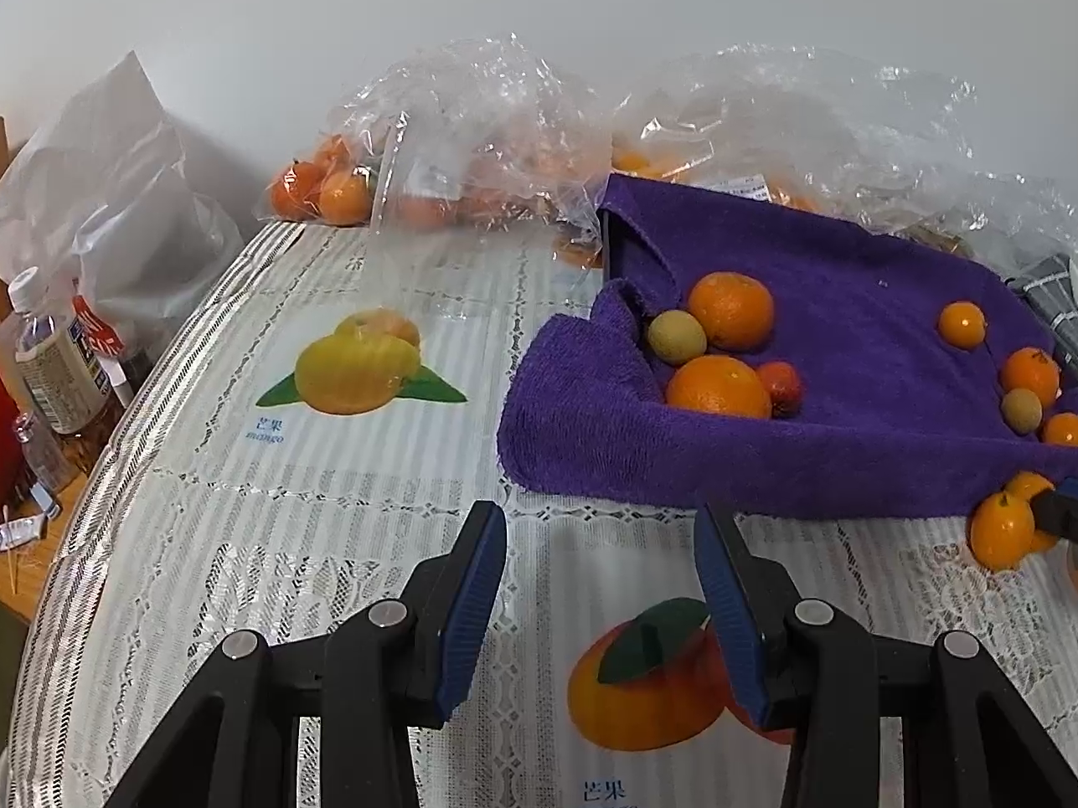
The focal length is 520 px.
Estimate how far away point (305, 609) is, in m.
0.124
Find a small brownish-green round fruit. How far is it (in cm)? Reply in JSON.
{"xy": [675, 337], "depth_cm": 21.1}
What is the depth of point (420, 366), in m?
0.207
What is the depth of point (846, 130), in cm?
34.4
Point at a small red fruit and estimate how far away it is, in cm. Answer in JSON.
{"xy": [782, 382], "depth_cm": 19.8}
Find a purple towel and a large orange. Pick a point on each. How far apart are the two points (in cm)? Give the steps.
Purple towel: pixel (819, 461), depth ≈ 16.3 cm
Large orange: pixel (735, 311), depth ≈ 22.2 cm
Offset across the image ≈ 6.0 cm
Depth offset = 22.2 − 16.3 = 5.9 cm
Distance = √(offset across the image² + depth offset²) = √(6.0² + 5.9²) = 8.4 cm
